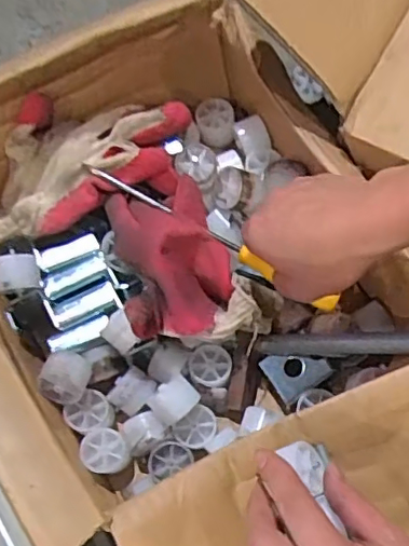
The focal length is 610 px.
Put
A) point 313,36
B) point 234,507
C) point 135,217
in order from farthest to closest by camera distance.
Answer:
point 135,217
point 313,36
point 234,507

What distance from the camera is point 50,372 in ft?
1.545

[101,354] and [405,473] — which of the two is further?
[101,354]

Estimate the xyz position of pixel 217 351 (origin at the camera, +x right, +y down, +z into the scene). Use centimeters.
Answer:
(1.1, 6.5, 50.2)

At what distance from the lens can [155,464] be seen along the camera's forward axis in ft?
1.527

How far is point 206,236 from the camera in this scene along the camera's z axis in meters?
0.475

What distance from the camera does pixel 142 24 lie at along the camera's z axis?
0.528 m

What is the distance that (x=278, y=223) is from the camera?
40.3cm

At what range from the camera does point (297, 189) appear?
1.354 ft

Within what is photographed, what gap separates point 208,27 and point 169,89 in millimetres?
65

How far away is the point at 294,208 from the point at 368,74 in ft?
0.446

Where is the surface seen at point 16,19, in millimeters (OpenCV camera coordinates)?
(-191, -257, 735)

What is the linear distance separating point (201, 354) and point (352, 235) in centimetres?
18.6

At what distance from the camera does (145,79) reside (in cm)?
57.3

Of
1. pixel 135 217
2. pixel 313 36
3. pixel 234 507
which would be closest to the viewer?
pixel 234 507

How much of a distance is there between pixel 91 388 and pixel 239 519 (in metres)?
0.171

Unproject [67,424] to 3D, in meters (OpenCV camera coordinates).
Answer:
(-0.107, 0.120, 0.484)

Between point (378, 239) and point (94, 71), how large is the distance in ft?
1.002

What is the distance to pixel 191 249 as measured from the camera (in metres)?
0.476

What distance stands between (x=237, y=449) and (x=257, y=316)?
0.374 feet

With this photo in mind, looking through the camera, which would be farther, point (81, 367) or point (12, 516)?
point (81, 367)

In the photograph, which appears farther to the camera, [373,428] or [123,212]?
[123,212]

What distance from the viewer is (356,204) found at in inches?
14.15
